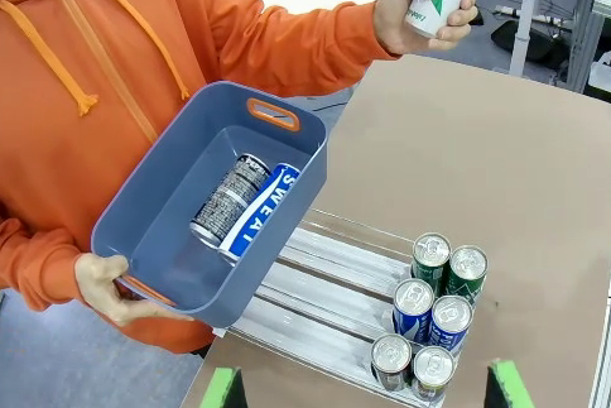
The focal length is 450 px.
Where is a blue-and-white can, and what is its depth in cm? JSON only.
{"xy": [231, 246], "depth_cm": 50.1}
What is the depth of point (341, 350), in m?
0.676
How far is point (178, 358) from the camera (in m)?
1.605
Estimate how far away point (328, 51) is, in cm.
56.6
